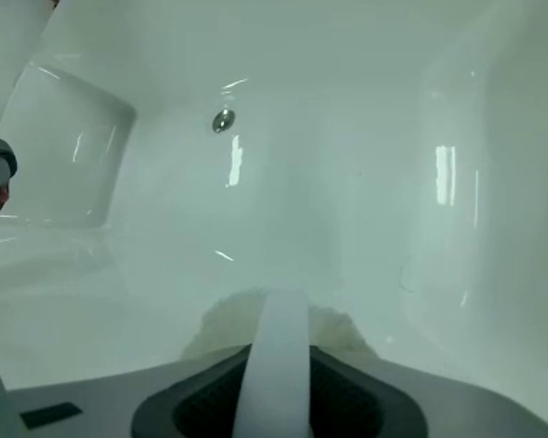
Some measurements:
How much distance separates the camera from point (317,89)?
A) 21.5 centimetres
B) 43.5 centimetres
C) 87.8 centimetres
B) 43.5 centimetres
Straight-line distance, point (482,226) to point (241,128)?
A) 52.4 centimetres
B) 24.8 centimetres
A) 52.4 centimetres
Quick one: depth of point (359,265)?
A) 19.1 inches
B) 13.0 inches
B) 13.0 inches
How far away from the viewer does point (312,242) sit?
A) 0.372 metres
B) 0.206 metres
A) 0.372 metres
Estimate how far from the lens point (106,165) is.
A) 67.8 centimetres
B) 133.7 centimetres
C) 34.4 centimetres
A) 67.8 centimetres
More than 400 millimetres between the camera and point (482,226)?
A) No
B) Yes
A) No
